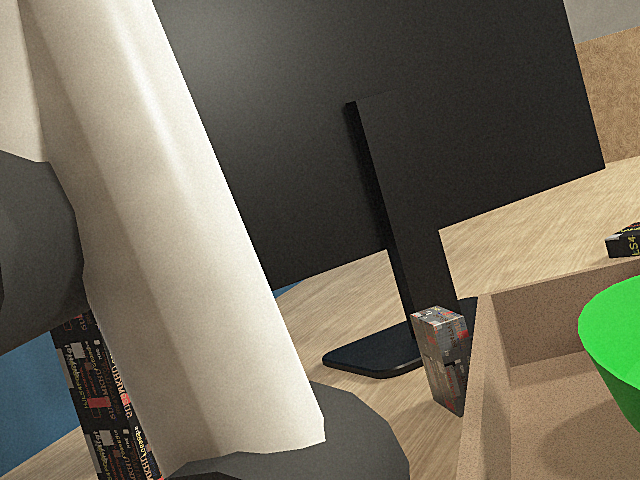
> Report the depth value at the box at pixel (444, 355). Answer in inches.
approx. 35.5 inches
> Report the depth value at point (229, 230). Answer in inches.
approx. 19.7 inches
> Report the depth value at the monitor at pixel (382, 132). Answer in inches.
approx. 44.9 inches
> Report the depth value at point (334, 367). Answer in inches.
approx. 46.7 inches
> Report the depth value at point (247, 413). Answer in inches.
approx. 19.2 inches
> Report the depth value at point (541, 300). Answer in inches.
approx. 38.6 inches
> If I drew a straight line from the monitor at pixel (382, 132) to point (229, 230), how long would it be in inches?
approx. 25.9 inches
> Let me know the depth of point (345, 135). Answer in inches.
approx. 45.3 inches
